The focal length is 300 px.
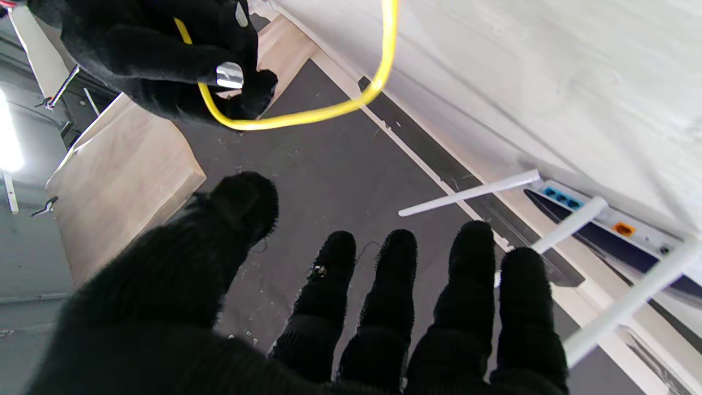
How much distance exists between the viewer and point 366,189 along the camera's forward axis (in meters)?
0.66

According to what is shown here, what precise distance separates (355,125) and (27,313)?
2367 millimetres

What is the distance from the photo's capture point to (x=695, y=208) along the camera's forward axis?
0.20 metres

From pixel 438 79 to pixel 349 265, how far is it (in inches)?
12.15

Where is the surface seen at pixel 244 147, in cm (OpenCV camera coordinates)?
(-28.0, -13.9, 79.9)

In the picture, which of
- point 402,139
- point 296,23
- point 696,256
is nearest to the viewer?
point 696,256

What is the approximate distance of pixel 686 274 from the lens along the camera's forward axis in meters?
0.25

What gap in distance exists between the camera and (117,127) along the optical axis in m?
0.93

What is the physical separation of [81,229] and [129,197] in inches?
8.00

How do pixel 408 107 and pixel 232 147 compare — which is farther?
pixel 232 147

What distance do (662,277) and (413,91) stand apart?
370 mm

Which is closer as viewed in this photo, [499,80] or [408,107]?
[499,80]

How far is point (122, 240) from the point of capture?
2.752 feet

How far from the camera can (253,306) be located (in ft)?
2.30

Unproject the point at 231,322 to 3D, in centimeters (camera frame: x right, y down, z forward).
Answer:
(-28.2, 29.2, 71.3)

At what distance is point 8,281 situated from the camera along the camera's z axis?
1821 millimetres

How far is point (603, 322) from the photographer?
0.20m

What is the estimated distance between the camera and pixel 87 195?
912mm

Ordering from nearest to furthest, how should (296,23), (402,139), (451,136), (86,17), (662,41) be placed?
(662,41)
(86,17)
(451,136)
(402,139)
(296,23)

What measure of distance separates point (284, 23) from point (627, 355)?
1023mm

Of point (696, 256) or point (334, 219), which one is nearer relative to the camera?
point (696, 256)

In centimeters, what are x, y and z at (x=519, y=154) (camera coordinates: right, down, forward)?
(20.4, -5.4, 36.0)

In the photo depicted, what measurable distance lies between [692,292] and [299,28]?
858 mm
